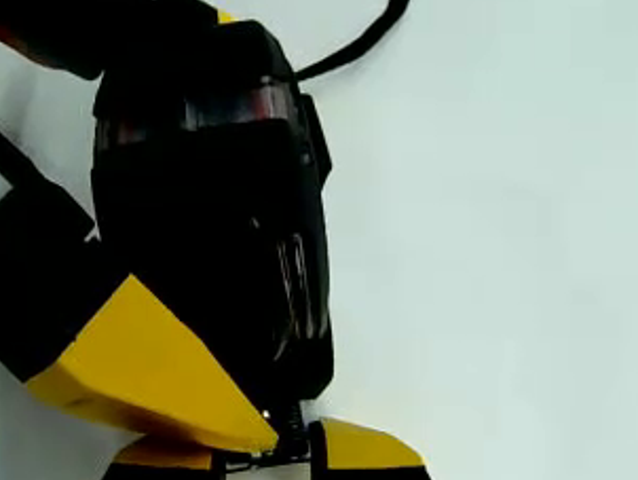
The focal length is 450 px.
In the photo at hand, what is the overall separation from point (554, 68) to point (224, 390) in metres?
0.222

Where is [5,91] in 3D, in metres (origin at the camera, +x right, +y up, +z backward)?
(-0.179, 0.083, -0.201)

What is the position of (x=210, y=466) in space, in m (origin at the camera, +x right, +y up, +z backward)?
(-0.021, -0.048, -0.083)

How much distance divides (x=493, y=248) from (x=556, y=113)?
3.35 inches

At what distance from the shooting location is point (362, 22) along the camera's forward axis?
0.707ft

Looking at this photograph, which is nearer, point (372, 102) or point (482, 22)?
point (372, 102)

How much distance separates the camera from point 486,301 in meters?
0.151

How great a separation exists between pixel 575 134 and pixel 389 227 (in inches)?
4.25

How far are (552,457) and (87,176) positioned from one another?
0.216m

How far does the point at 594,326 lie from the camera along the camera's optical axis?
0.146m

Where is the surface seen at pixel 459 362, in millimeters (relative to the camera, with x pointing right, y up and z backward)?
(48, -41, -142)

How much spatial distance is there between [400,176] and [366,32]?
3.06 inches

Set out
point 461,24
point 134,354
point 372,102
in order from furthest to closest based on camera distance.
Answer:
point 461,24 > point 372,102 > point 134,354

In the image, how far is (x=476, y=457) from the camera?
0.129 meters

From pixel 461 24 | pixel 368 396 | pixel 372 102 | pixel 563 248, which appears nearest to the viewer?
pixel 368 396

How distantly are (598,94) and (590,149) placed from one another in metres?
0.043

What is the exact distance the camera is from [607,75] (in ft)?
0.666

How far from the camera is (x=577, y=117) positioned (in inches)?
7.41

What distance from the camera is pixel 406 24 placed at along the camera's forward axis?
21.2cm

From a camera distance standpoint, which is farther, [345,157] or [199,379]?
[345,157]

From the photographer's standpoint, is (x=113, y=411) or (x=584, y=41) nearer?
(x=113, y=411)

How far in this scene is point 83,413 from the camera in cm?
6.9

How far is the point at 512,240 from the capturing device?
0.161 m
